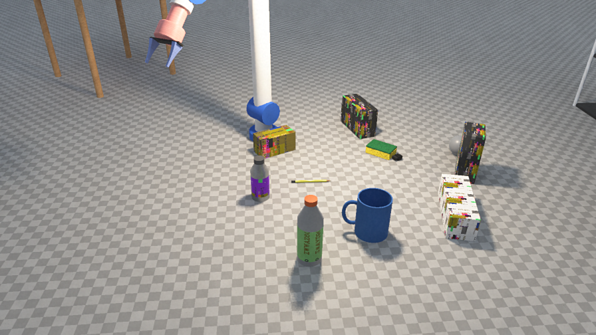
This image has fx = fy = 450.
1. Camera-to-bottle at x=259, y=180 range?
49.9 in.
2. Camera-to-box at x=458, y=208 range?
46.0 in.
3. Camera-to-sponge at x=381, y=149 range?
59.7 in.
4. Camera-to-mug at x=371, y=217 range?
44.0 in.
